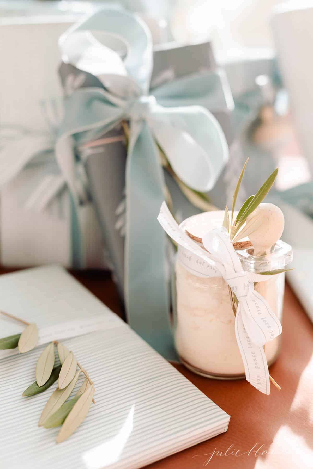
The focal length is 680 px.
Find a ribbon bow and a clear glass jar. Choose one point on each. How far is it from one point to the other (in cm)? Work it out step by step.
Ribbon bow: pixel (142, 159), depth ≈ 49.9 cm
Clear glass jar: pixel (216, 309), depth ≈ 40.2 cm
Difference across the image ≈ 11.0 cm
Depth difference = 49.9 - 40.2 = 9.7 cm
Distance = √(difference across the image² + depth difference²) = √(11.0² + 9.7²) = 14.7 cm
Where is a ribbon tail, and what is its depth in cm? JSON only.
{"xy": [147, 244], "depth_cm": 49.7}
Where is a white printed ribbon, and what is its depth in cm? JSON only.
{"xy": [243, 288], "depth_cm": 37.6}
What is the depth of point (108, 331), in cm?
44.5
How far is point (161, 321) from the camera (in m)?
0.494
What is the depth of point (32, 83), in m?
0.549
